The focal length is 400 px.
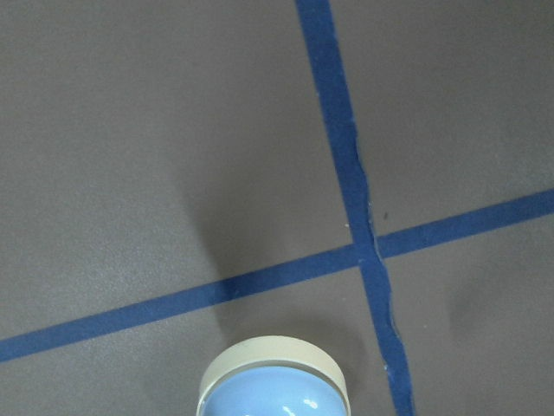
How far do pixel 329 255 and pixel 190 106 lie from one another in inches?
2.92

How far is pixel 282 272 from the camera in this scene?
0.156 metres

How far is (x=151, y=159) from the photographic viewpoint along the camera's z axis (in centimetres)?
13.9

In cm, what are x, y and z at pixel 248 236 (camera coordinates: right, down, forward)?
(-1.1, 1.0, 15.1)

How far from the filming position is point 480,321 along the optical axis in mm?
168

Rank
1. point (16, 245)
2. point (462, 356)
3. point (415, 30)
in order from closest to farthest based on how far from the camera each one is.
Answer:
point (415, 30) → point (16, 245) → point (462, 356)

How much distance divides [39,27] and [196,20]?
4.8 cm

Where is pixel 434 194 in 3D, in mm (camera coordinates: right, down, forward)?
(57, -6, 147)

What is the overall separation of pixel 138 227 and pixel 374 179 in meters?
0.087

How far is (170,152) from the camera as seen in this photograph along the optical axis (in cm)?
13.8

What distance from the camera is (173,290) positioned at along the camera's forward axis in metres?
0.158

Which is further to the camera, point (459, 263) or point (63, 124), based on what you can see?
point (459, 263)

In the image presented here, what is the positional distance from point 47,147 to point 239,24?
7.6cm

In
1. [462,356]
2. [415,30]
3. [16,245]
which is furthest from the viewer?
[462,356]

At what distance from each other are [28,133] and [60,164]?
14mm

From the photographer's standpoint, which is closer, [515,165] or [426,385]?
[515,165]

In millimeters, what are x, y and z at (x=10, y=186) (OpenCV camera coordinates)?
(-93, -8, 141)

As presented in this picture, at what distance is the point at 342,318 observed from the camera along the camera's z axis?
165 mm

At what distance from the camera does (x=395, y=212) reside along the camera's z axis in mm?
149

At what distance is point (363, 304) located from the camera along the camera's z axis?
0.535 feet

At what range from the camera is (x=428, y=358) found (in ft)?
0.572

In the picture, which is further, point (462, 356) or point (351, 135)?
point (462, 356)

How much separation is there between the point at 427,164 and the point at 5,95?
0.470ft
